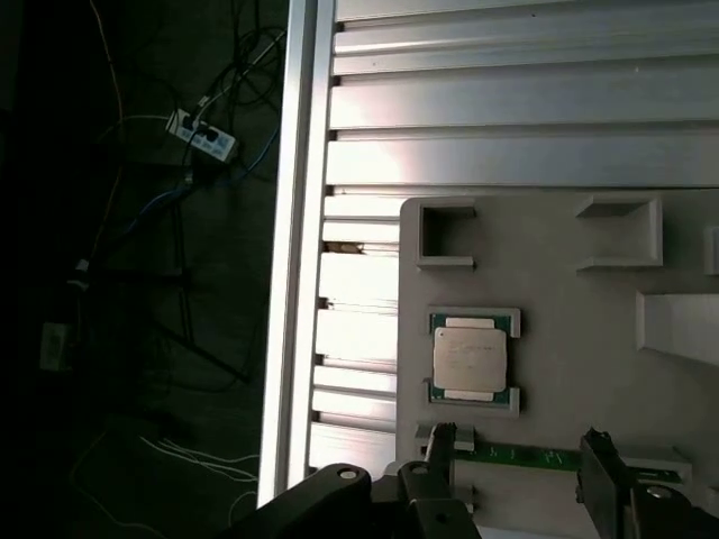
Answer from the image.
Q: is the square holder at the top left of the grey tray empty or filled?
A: it's empty
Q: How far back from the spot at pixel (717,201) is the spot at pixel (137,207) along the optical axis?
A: 95.3 centimetres.
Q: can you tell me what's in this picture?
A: a black gripper is over a grey tray holding a computer chip and a green circuit strip, on a slatted metal table with cables and a power strip on the dark floor beside it.
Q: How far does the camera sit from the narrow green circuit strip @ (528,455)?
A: 25.0 centimetres.
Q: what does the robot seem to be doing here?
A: it seems to be picking up or placing a green circuit strip at a grey holder.
